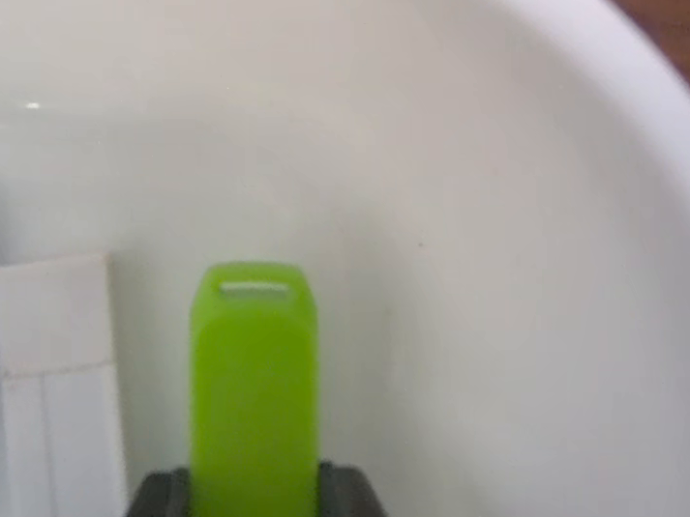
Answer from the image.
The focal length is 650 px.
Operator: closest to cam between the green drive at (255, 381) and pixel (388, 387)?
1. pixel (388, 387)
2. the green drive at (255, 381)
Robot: 2
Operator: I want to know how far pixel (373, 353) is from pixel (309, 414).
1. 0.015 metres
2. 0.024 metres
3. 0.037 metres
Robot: 3
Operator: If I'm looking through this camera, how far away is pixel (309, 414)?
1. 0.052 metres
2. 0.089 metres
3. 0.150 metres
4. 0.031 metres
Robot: 2
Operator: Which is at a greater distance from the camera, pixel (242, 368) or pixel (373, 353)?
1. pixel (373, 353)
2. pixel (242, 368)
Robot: 1
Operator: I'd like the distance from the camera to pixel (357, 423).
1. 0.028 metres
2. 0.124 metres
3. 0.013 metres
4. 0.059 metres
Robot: 2
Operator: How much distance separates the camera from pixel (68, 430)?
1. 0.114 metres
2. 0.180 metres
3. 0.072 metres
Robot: 1
